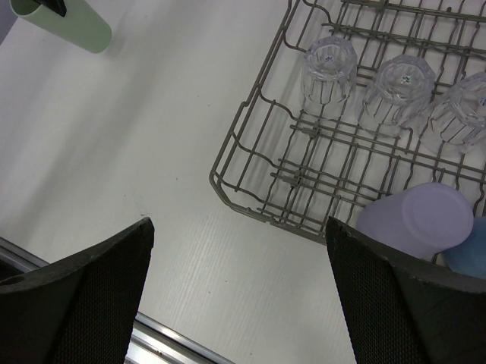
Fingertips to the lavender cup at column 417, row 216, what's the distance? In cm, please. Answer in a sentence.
The distance from the fingertips to the lavender cup at column 417, row 216 is 19.8 centimeters.

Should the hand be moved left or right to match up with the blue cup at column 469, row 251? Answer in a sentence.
Relative to my fingers, the blue cup at column 469, row 251 is on my right.

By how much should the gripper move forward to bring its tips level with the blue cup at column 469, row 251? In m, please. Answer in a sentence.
In the gripper's forward direction, the gap from the tips to the blue cup at column 469, row 251 measures 0.068 meters.

